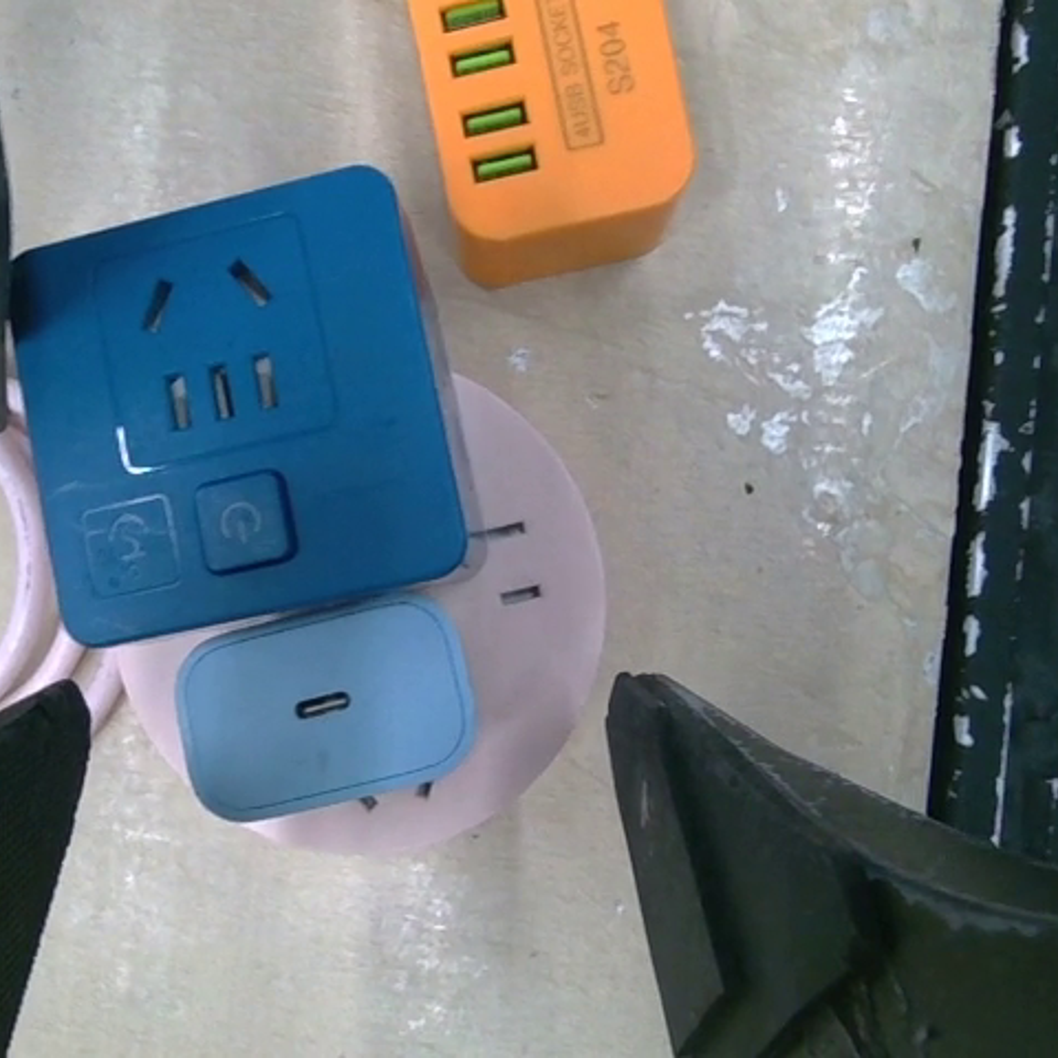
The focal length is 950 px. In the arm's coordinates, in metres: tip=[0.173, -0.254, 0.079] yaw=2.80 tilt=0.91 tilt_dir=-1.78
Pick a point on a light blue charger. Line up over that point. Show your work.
Light blue charger: at (325, 710)
Spot straight below the gripper: (362, 692)
Gap right in the image ≈ -0.002 m
Gap up in the image ≈ -0.001 m
Image right, in the arm's axes = (cos(yaw), sin(yaw)) = (cos(2.80), sin(2.80)) = (-0.942, 0.335)
Image up, in the arm's axes = (-sin(yaw), cos(yaw)) = (-0.335, -0.942)
Move = gap right * image right + gap up * image up = -0.002 * (-0.942, 0.335) + (-0.001) * (-0.335, -0.942) = (0.002, 0.000) m
Goal = tip + move = (0.173, -0.254) + (0.002, 0.000) = (0.175, -0.254) m
Distance to move = sqrt(0.002^2 + 0.000^2) = 0.002 m
Lined up before moving (within 0.02 m)? 0.002 < 0.02, so yes
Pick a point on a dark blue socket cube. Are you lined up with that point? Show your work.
Dark blue socket cube: at (225, 408)
Spot straight below the gripper: (362, 692)
Gap right in the image ≈ -0.014 m
Gap up in the image ≈ 0.041 m
Image right, in the arm's axes = (cos(yaw), sin(yaw)) = (cos(2.80), sin(2.80)) = (-0.942, 0.335)
Image up, in the arm's axes = (-sin(yaw), cos(yaw)) = (-0.335, -0.942)
Move = gap right * image right + gap up * image up = -0.014 * (-0.942, 0.335) + 0.041 * (-0.335, -0.942) = (-0.001, -0.043) m
Goal = tip + move = (0.173, -0.254) + (-0.001, -0.043) = (0.172, -0.297) m
Distance to move = sqrt((-0.001)^2 + (-0.043)^2) = 0.043 m
Lined up (within 0.02 m)? 0.043 >= 0.02, so no
